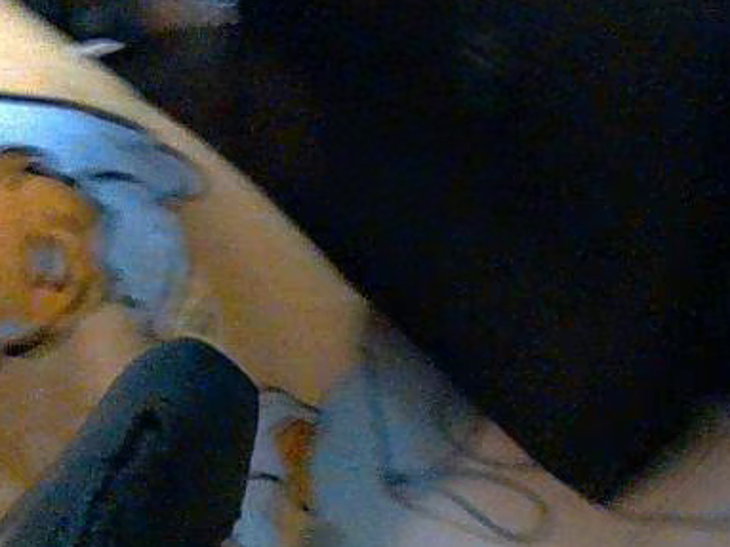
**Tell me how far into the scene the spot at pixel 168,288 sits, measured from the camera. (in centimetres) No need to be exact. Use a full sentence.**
The camera sees the spot at pixel 168,288 at a depth of 51 cm.

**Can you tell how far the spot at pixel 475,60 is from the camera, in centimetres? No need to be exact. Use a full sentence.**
Along the camera's viewing axis, the spot at pixel 475,60 is 65 cm out.

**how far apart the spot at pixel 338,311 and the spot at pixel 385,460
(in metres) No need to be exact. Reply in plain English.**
Straight-line distance, the spot at pixel 338,311 to the spot at pixel 385,460: 0.30 m.

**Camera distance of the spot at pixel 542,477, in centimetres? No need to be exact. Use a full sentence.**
Along the camera's viewing axis, the spot at pixel 542,477 is 86 cm out.

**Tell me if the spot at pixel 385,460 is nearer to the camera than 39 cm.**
No

